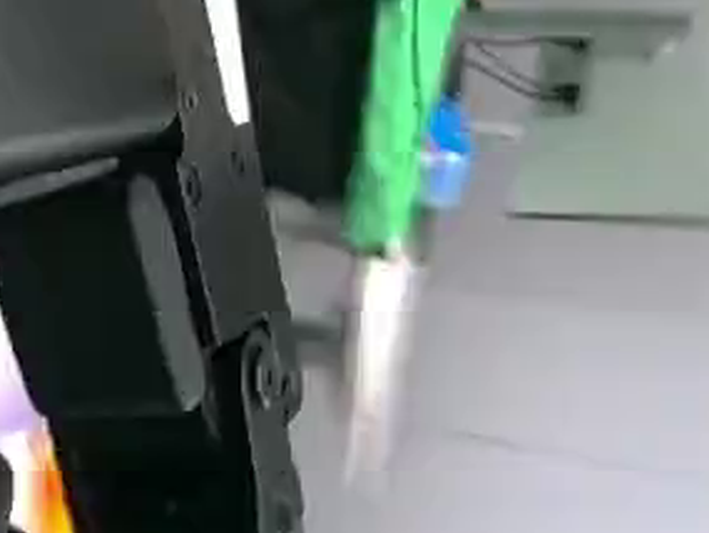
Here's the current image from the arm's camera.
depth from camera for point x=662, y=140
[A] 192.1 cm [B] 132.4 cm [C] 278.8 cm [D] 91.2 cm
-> B
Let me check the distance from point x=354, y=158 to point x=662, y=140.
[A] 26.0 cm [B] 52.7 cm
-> B
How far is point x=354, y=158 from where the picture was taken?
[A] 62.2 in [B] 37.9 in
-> B
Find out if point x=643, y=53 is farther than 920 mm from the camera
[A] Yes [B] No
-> A
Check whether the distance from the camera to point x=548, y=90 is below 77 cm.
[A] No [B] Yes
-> A
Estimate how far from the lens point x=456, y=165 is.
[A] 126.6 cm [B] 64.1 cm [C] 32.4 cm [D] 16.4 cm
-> A
